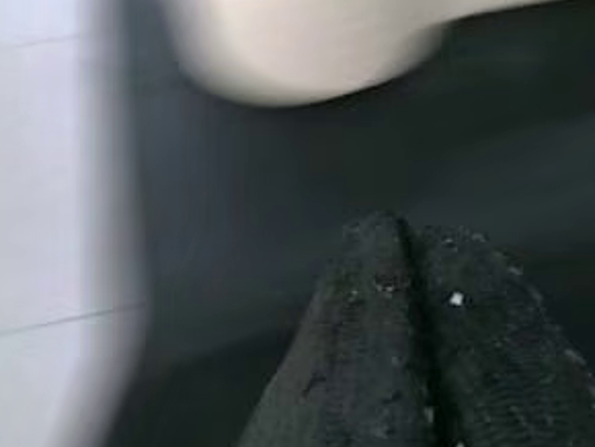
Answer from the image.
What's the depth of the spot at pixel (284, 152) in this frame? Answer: The spot at pixel (284, 152) sits about 18.9 cm away.
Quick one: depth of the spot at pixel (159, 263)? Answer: It's about 17.5 cm away.
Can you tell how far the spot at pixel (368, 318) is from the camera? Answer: That's 7.4 cm.
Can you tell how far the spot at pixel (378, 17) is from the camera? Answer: The camera is 17.0 cm from the spot at pixel (378, 17).
